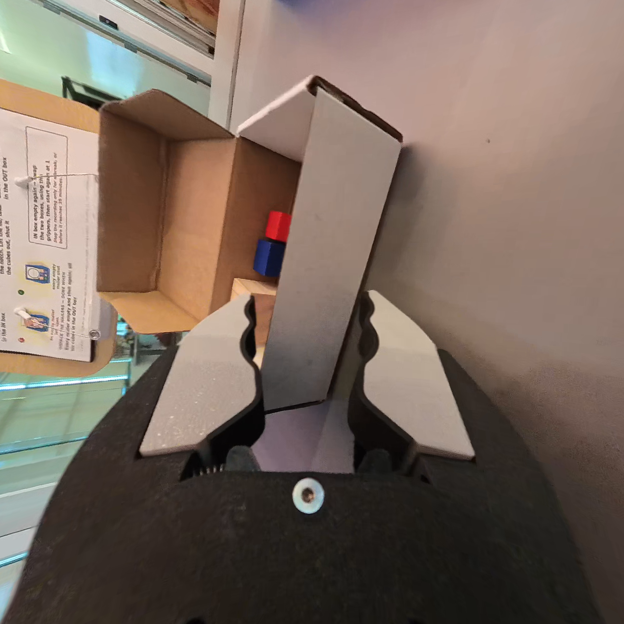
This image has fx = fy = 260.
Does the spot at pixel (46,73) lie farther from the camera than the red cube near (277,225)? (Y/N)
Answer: Y
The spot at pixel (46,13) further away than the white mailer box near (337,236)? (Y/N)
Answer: Y
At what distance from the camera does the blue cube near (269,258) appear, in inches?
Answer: Approximately 7.7 inches.
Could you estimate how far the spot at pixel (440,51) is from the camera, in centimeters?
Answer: That's 11.7 centimeters.
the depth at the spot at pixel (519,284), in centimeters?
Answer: Depth: 9.0 centimeters.
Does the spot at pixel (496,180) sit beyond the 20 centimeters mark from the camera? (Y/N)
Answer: N
